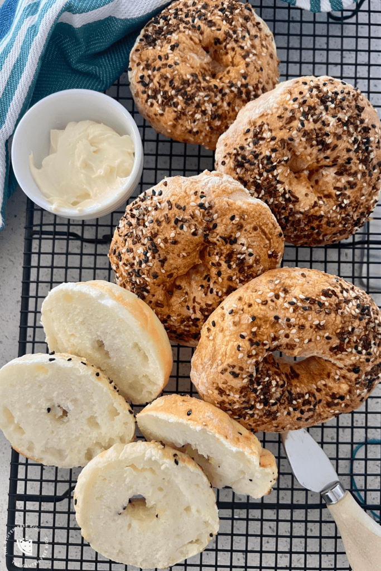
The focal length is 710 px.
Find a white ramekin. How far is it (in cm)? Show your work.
Pixel: (59, 120)
Edge pixels: (15, 132), (143, 156)
Span in pixels = sqrt((143 - 15)^2 + (156 - 132)^2) = 130 px
True span: about 8.2 cm
Depth = focal length * true span / span in pixels = 710 * 8.2 / 130 = 44.8 cm
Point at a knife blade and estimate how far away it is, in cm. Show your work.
Pixel: (308, 460)
Edge pixels: (289, 432), (326, 486)
Span in pixels = sqrt((326 - 289)^2 + (486 - 432)^2) = 65 px
True span: about 4.1 cm
Depth = focal length * true span / span in pixels = 710 * 4.1 / 65 = 44.8 cm
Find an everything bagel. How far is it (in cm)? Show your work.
Pixel: (192, 247)
Edge pixels: (127, 289), (263, 203)
Span in pixels = sqrt((263 - 127)^2 + (289 - 203)^2) = 161 px
True span: about 9.3 cm
Depth = focal length * true span / span in pixels = 710 * 9.3 / 161 = 41.0 cm
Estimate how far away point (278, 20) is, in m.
0.48
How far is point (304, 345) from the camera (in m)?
0.40
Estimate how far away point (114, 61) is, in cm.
47.3
